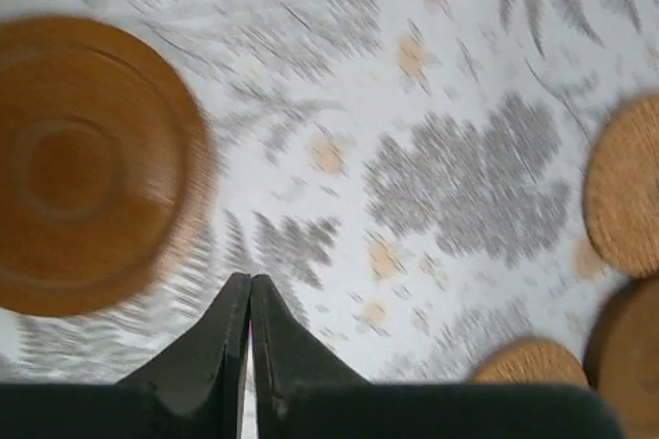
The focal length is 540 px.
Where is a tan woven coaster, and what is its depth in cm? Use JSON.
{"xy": [642, 199], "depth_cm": 31.2}
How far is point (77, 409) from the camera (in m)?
0.032
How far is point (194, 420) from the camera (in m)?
0.042
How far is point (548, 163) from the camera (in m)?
0.290
